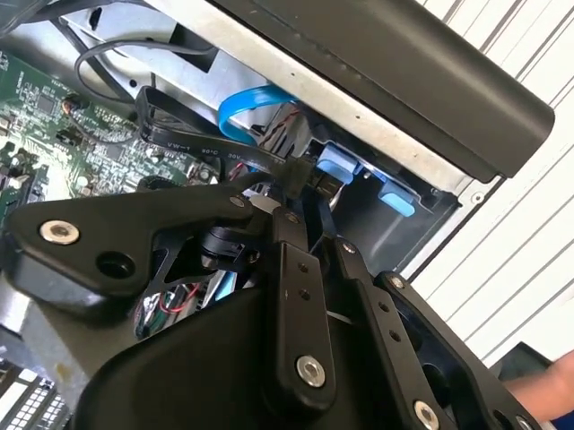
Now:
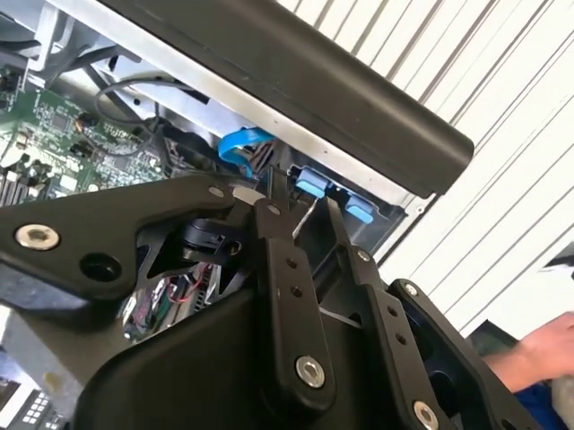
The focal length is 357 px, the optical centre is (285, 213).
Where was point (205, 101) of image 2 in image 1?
[206, 69]
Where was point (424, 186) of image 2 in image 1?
[486, 167]
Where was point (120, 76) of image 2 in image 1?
[105, 37]
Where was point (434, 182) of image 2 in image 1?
[500, 161]
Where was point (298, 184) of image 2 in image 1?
[319, 164]
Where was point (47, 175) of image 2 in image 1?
[33, 166]
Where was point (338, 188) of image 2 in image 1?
[368, 173]
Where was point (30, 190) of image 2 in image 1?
[11, 181]
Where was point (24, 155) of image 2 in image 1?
[8, 143]
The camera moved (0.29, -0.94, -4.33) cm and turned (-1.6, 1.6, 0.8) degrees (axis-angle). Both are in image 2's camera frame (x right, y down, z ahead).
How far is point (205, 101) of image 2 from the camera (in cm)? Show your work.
Same point in image 1: (206, 69)
Lens distortion: small
Without the rotation = (206, 69) rotated by (1.6, -1.6, -0.8) degrees = (192, 57)
Shift in y = 57 - 101 = -44 px
Pixels from centre = 57 - 213 = -156 px
Depth = (focal length × move down - pixels from centre × move ahead) / shift = (357 × (-0.94) - (-156) × (-4.33)) / (-44) = (-335.58 - 675.48) / (-44) = -1011.06 / (-44) = 23.0 cm
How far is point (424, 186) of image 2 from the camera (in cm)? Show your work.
Same point in image 1: (486, 167)
Lens distortion: small
Without the rotation = (486, 167) rotated by (1.6, -1.6, -0.8) degrees = (473, 155)
Shift in x = 473 - 424 = 49 px
Pixels from centre = 473 - 285 = 188 px
Depth = (focal length × move right - pixels from centre × move ahead) / shift = (357 × 0.29 - 188 × (-4.33)) / 49 = (103.53 - (-814.04)) / 49 = 917.57 / 49 = 18.7 cm
